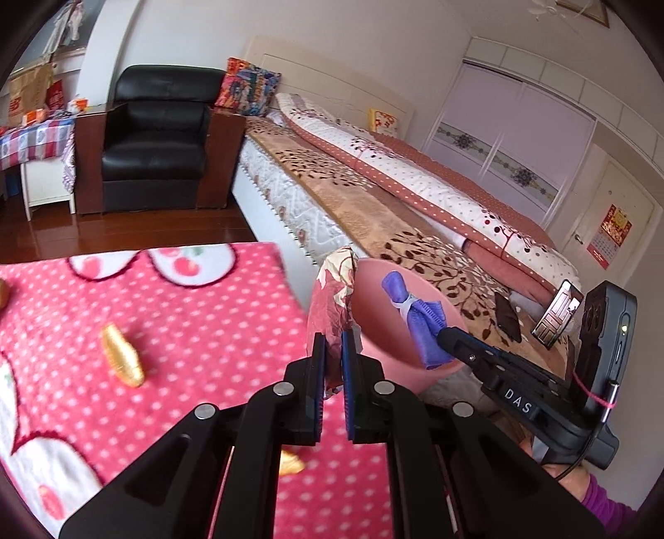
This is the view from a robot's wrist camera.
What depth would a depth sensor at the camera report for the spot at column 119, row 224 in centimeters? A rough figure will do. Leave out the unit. 91
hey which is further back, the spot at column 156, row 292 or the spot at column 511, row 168 spot at column 511, row 168
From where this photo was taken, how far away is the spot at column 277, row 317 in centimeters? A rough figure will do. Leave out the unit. 28
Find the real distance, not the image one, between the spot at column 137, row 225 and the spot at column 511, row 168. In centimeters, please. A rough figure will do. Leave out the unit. 307
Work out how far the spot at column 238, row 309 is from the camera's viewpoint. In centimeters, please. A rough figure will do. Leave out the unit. 27
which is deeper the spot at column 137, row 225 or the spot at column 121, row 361 spot at column 137, row 225
